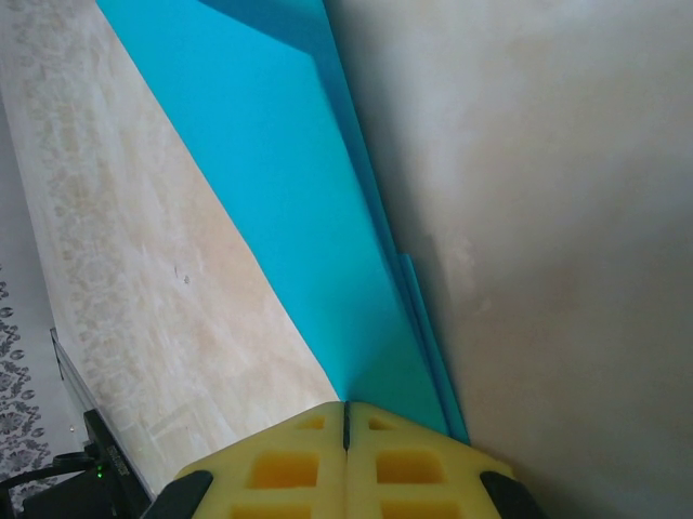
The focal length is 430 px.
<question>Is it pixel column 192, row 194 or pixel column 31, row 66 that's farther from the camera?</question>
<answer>pixel column 31, row 66</answer>
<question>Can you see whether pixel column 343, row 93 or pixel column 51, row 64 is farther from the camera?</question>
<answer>pixel column 51, row 64</answer>
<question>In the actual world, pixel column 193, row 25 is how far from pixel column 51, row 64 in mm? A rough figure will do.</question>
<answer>roughly 234mm</answer>
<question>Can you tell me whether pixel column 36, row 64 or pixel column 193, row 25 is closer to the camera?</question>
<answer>pixel column 193, row 25</answer>
